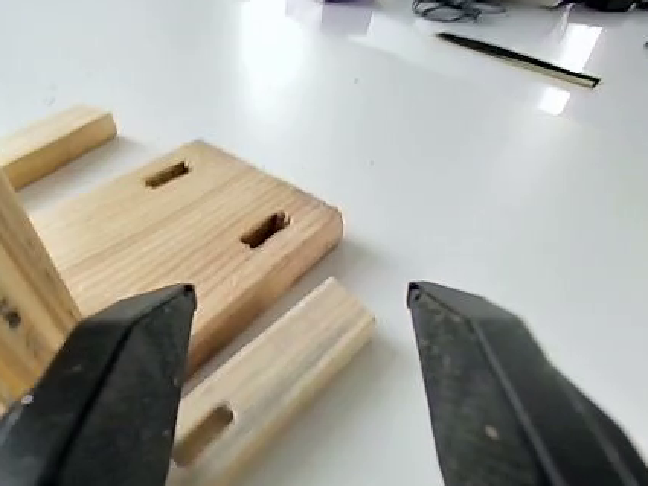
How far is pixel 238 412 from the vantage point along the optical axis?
0.613ft

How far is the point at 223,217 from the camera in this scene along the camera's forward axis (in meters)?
0.286

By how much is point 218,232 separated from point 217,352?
7.5 cm

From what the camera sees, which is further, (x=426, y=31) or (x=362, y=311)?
(x=426, y=31)

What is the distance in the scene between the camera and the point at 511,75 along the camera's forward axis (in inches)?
23.58

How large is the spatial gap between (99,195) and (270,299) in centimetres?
12.9

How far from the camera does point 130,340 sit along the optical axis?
0.226ft

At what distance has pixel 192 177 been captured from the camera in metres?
0.313

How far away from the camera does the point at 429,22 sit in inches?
29.10

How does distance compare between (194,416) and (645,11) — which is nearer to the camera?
(194,416)

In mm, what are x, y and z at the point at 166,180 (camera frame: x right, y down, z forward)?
(-108, -43, 319)

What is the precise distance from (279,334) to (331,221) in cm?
9.6

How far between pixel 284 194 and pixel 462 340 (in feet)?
0.801

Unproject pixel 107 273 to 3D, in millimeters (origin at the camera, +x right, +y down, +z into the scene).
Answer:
(-114, 16, 240)

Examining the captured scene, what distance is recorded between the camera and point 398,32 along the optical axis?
687 millimetres

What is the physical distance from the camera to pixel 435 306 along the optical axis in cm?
8.7

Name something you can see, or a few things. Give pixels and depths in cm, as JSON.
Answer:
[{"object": "board", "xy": [182, 220], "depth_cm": 27.9}]

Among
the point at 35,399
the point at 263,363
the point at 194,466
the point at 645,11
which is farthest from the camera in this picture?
the point at 645,11
